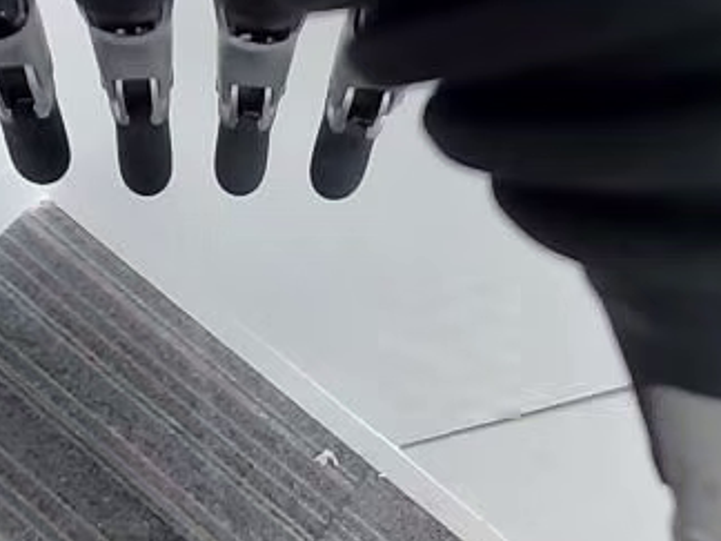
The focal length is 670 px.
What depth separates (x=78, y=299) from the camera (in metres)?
0.66

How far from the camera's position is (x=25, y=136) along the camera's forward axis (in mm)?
144

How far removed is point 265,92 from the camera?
0.465 ft

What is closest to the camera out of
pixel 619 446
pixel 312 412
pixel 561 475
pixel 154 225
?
pixel 619 446

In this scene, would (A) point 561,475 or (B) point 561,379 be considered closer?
(B) point 561,379

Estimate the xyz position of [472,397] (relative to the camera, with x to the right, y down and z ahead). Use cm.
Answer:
(6.8, 7.9, 44.6)

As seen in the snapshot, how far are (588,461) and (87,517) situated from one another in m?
0.45

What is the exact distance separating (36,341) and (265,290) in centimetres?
27.8

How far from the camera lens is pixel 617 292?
3.02 inches

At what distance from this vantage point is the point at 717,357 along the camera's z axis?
75 millimetres

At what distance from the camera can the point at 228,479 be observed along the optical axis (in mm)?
655

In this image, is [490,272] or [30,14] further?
[490,272]

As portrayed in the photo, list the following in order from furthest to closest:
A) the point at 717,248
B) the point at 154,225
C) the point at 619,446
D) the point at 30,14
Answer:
the point at 154,225 > the point at 619,446 > the point at 30,14 > the point at 717,248

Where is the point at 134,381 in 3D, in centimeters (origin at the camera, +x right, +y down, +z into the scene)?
(-22.6, 11.0, 65.2)

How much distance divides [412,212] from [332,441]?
16.31 inches

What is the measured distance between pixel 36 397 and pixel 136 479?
0.417 feet

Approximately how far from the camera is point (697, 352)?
76 mm

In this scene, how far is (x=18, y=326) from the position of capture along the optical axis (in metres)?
0.63

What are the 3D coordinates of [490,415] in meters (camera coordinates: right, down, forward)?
(0.080, 0.090, 0.449)

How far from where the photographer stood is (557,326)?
336 mm

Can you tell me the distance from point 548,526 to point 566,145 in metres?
0.56

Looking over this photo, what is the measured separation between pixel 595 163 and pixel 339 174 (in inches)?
4.02

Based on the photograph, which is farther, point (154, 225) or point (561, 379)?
point (154, 225)
